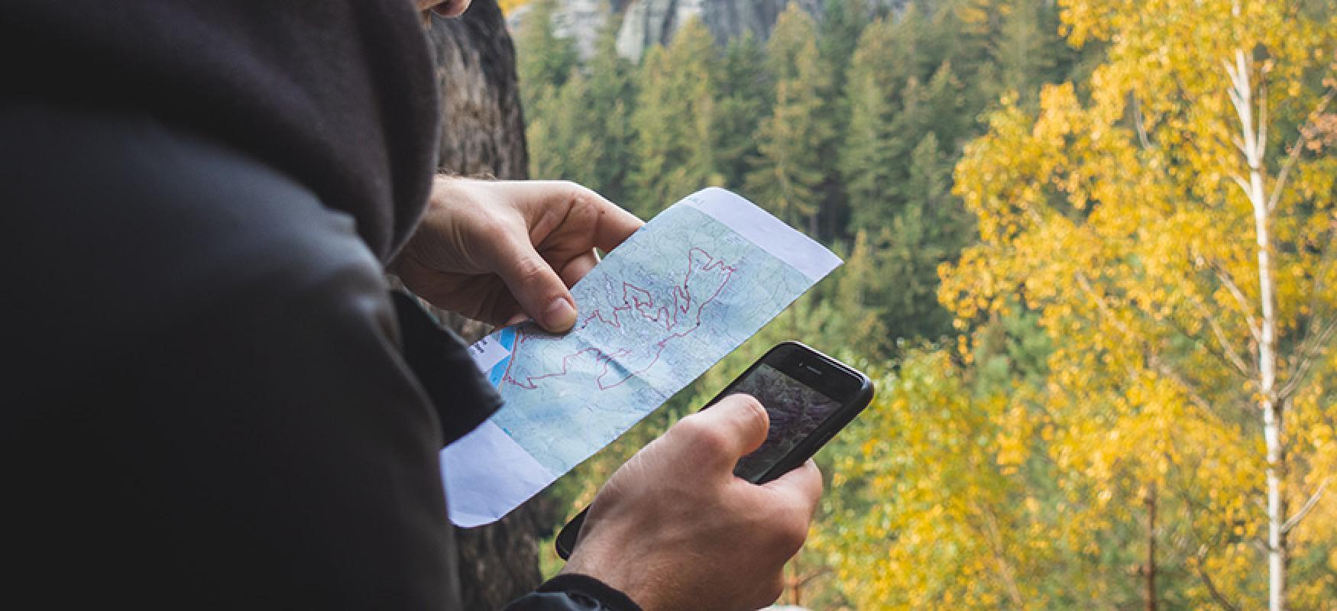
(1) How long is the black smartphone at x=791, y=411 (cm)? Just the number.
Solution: 12.5
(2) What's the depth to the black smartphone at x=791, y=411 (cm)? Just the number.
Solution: 54.1
